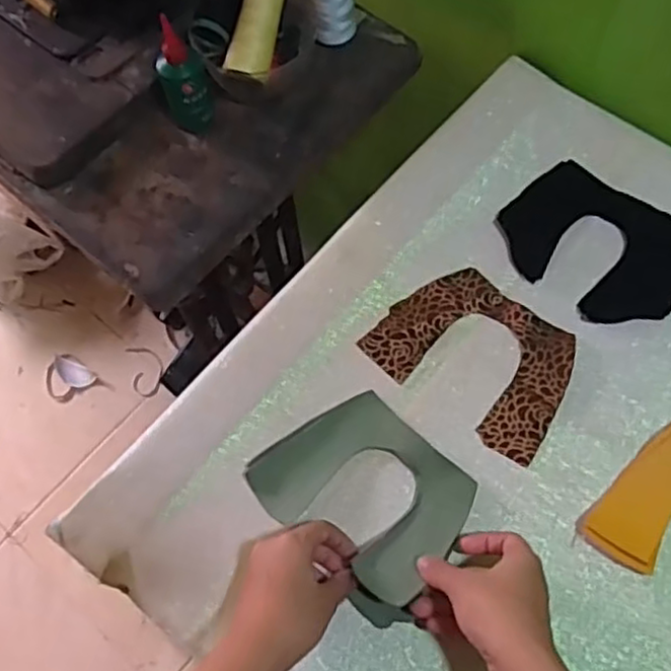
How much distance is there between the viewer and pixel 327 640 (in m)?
0.509

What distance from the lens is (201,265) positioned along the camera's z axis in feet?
2.178

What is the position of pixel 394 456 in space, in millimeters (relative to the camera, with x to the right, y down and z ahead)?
(47, 97, 564)

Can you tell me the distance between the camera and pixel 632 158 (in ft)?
2.172

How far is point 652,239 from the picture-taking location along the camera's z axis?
2.059 ft

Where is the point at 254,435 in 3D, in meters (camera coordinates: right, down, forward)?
(-0.065, 0.081, 0.571)

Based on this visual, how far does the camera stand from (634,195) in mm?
644

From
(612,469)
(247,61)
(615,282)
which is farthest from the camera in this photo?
(247,61)

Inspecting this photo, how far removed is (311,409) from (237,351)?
0.081 meters

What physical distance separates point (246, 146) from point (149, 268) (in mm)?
158

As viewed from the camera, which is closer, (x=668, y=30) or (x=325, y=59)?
(x=668, y=30)

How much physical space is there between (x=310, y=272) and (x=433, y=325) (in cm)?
11.7

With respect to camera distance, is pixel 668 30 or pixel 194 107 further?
pixel 194 107

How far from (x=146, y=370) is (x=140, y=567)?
0.917 metres

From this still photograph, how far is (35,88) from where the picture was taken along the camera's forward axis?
2.362ft

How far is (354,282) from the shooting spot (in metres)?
0.621

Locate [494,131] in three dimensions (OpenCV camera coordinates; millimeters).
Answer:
(150, -193, 681)

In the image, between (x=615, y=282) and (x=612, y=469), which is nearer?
(x=612, y=469)

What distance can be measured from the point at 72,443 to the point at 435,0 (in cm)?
104.6

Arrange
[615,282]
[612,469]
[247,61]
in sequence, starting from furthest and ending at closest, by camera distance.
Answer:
1. [247,61]
2. [615,282]
3. [612,469]

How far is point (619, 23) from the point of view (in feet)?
2.065

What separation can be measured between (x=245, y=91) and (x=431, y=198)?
0.220 metres

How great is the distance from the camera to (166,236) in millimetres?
669
